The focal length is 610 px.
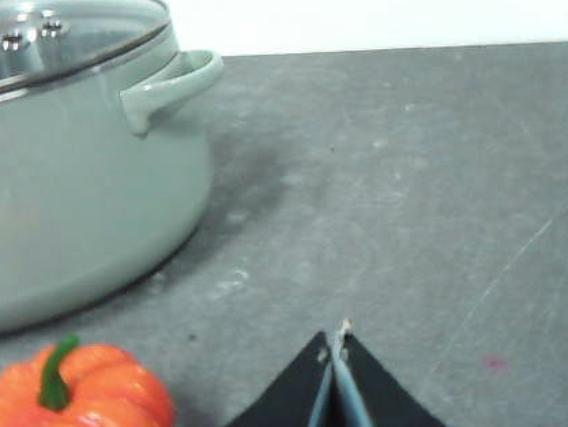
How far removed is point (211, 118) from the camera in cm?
63.1

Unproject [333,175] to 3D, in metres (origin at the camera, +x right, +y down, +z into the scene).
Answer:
(0.039, -0.030, 0.484)

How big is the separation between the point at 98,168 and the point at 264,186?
17.5 cm

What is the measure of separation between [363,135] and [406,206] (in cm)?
13.5

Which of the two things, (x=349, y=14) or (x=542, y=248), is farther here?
(x=349, y=14)

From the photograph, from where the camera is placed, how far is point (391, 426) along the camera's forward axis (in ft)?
0.286

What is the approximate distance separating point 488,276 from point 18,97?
25.9 centimetres

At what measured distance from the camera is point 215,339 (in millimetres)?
335

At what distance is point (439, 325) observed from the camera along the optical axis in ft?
1.032

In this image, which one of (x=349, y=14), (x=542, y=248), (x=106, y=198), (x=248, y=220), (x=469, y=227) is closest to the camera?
(x=106, y=198)

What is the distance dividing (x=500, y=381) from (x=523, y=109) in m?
0.332

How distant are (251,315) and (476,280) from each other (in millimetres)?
129

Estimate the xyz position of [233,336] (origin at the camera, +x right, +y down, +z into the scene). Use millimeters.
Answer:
(-27, 67, 335)

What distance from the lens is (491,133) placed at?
1.669 ft

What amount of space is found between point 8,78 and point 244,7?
52.5 centimetres

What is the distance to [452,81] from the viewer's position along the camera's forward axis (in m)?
0.626

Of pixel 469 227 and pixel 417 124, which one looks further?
pixel 417 124

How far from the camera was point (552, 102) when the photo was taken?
1.774ft

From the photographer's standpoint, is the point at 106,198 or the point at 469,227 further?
the point at 469,227

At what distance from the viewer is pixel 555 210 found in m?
0.391

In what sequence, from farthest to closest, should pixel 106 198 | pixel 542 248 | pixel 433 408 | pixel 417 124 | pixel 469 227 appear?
pixel 417 124, pixel 469 227, pixel 542 248, pixel 106 198, pixel 433 408

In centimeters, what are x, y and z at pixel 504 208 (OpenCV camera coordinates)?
(14.8, -0.4, 40.2)

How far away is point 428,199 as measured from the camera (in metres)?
0.429
